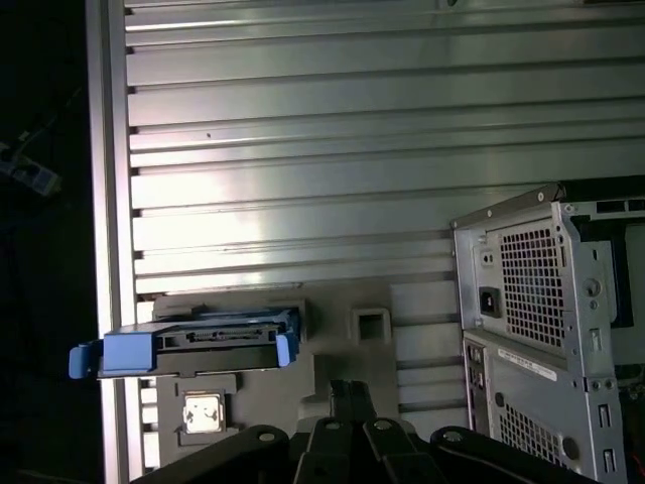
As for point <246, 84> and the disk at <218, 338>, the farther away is point <246, 84>.
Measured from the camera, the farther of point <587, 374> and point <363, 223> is point <363, 223>.
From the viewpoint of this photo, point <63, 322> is 117 cm away.
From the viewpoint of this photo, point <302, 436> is 11 cm away.
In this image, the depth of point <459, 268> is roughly 37 cm.
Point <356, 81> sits 38 cm from the camera.
